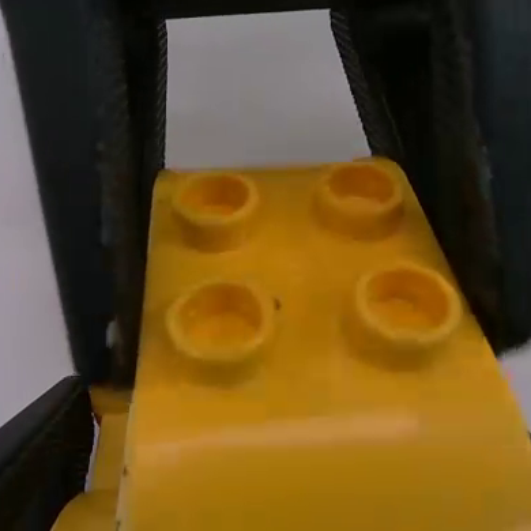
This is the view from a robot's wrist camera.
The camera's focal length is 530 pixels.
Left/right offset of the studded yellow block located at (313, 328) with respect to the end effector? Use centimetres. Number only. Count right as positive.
+0.5
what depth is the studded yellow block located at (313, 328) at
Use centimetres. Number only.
5.1
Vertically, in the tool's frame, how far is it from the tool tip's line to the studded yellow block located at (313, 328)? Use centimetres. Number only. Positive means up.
+4.0
